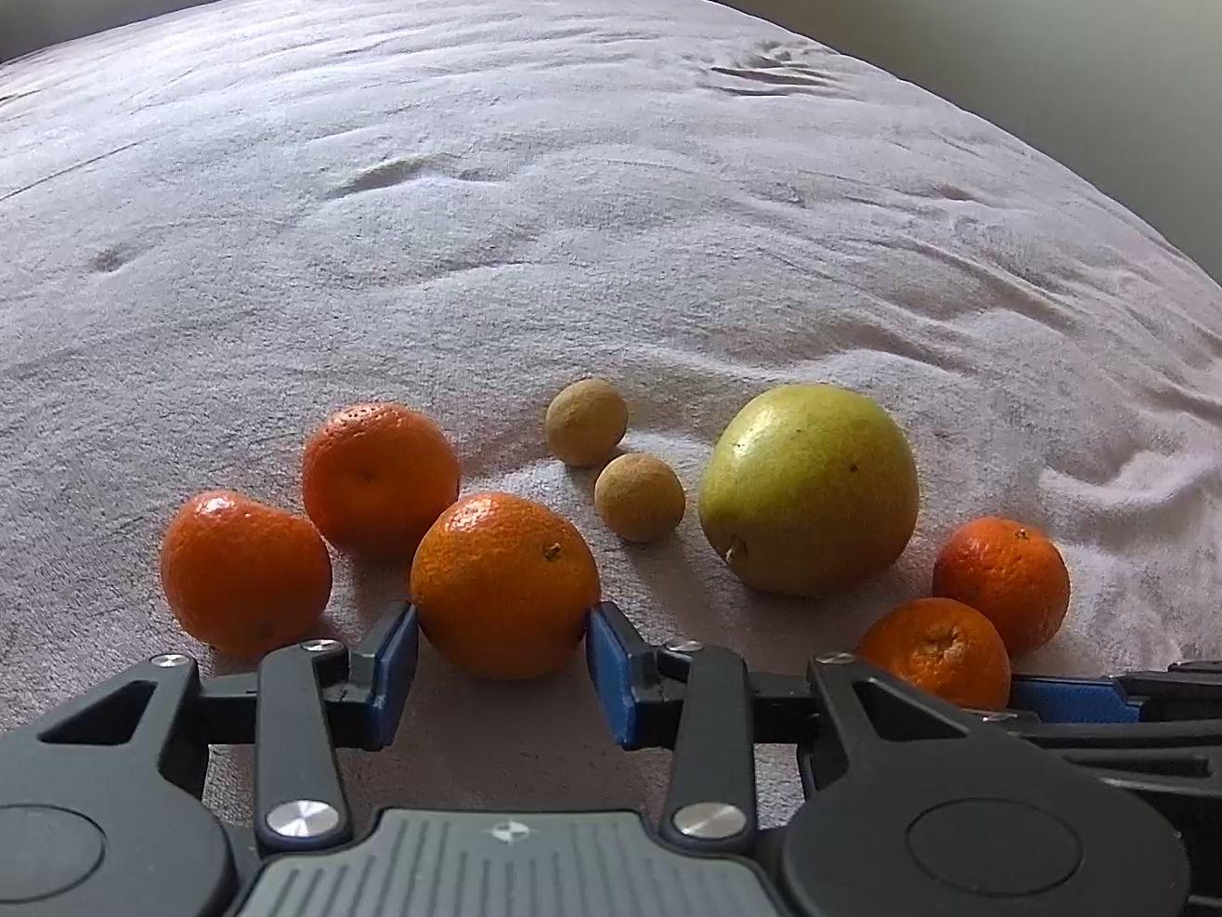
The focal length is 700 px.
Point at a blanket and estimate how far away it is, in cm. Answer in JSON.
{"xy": [505, 205], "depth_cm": 35.1}
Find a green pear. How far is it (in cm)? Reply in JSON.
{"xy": [809, 489], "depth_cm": 16.2}
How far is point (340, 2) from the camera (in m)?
0.87
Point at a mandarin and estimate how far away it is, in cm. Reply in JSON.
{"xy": [502, 583], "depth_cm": 14.1}
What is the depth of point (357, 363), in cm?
26.1
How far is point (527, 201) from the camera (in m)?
0.36
